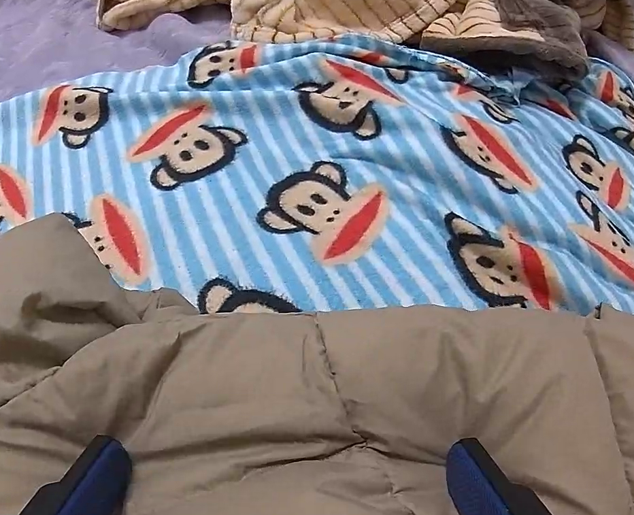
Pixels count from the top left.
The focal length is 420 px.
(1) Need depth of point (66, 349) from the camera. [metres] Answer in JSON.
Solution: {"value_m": 0.124}
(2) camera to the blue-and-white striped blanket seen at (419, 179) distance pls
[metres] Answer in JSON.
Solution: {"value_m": 0.272}
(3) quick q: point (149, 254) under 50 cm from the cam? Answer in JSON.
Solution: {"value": true}
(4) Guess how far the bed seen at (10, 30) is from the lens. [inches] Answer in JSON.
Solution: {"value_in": 16.6}
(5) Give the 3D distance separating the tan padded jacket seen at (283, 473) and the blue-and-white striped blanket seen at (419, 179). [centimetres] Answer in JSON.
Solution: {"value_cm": 21.5}
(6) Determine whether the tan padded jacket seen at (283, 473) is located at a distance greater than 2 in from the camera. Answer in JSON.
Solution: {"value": true}
